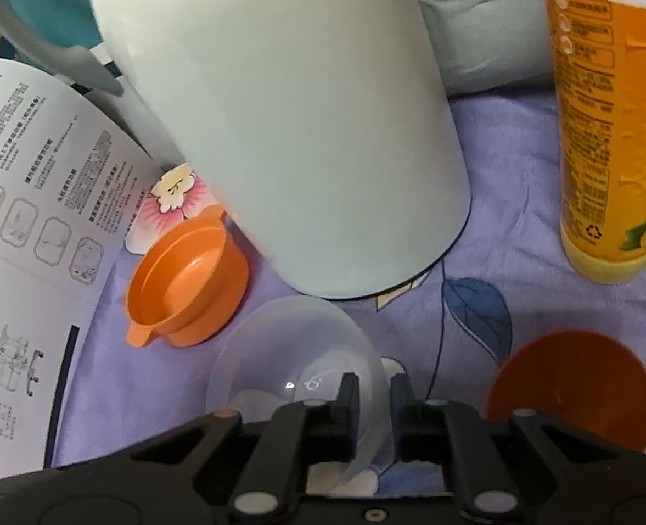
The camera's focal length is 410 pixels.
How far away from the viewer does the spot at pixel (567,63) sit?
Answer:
I'd estimate 10.6 cm.
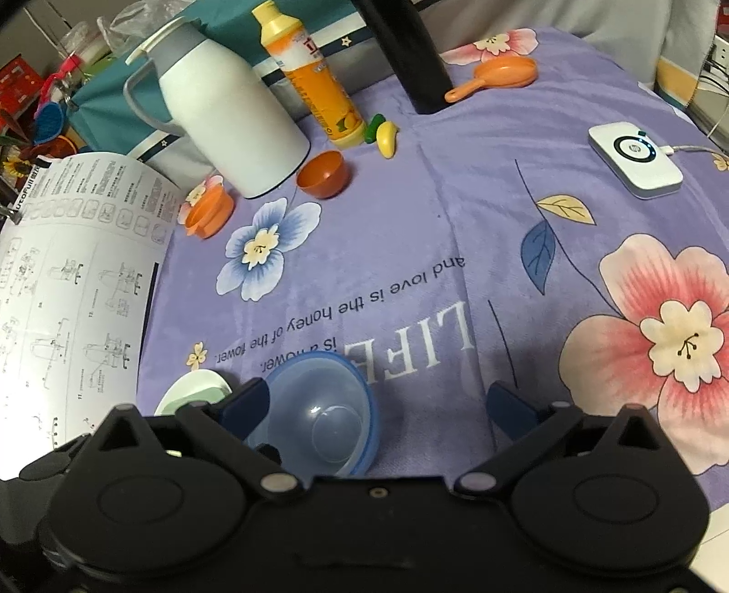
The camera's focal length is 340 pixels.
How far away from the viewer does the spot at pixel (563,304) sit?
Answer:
I'd estimate 20.9 cm.
